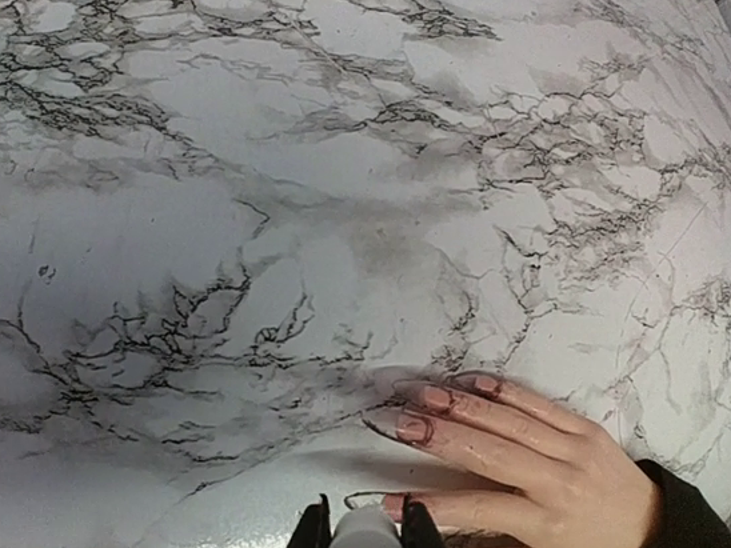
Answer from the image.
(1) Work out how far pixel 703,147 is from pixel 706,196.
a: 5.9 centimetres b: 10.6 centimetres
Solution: a
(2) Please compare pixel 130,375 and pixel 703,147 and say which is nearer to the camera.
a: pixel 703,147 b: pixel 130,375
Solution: b
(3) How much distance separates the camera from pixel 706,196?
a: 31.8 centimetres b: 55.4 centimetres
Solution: a
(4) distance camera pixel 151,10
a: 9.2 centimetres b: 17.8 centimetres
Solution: b
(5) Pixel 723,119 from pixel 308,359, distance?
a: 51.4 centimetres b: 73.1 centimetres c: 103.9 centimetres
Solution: a
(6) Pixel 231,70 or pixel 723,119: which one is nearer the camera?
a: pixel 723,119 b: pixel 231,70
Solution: b
